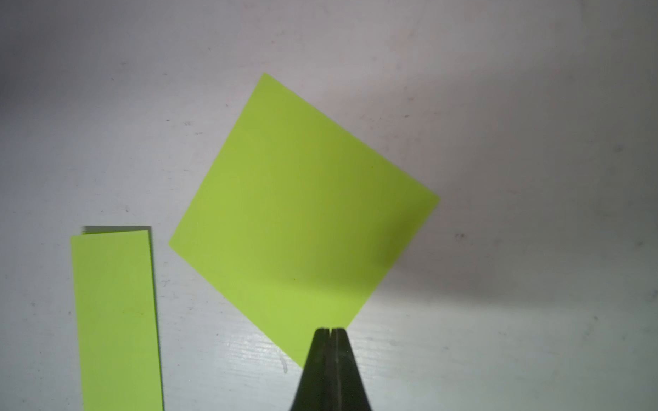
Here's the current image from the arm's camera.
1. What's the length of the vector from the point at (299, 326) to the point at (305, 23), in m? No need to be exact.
Straight line: 0.16 metres.
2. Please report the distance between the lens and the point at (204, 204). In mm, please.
146 millimetres, roughly.
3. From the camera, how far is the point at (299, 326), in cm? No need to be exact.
Its depth is about 14 centimetres.
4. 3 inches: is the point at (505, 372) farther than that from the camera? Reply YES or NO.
YES.
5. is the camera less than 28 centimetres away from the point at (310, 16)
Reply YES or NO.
YES.
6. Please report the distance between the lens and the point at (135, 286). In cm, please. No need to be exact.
It's about 16 centimetres away.
